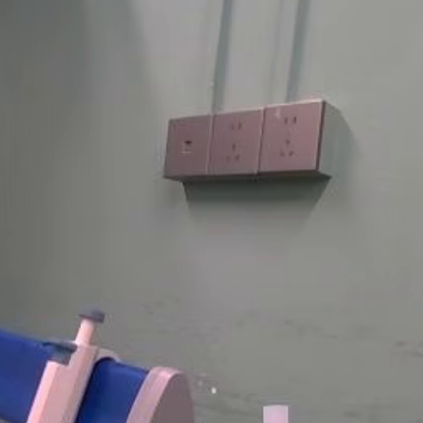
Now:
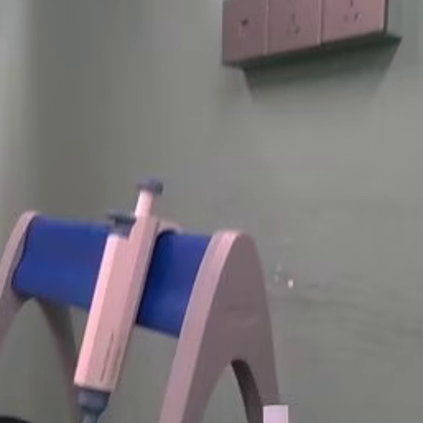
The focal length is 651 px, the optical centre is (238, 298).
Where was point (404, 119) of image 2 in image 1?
[329, 249]
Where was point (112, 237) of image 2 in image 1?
[51, 363]
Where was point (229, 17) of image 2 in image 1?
[174, 135]
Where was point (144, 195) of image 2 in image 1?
[85, 323]
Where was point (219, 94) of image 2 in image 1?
[158, 203]
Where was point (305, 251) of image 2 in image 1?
[230, 361]
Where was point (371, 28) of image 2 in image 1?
[304, 166]
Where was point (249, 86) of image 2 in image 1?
[187, 200]
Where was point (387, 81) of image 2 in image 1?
[316, 213]
